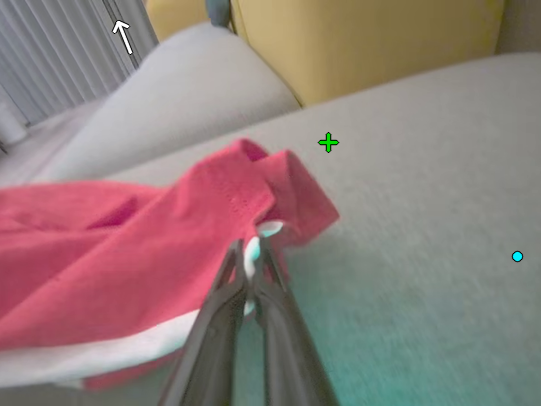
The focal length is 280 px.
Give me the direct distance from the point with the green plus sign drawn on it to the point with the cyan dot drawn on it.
roughly 15.8 centimeters

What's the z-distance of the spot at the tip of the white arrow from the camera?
roughly 294.0 centimeters

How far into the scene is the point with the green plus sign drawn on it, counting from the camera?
roughly 25.6 centimeters

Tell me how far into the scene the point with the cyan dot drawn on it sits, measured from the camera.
roughly 13.6 centimeters

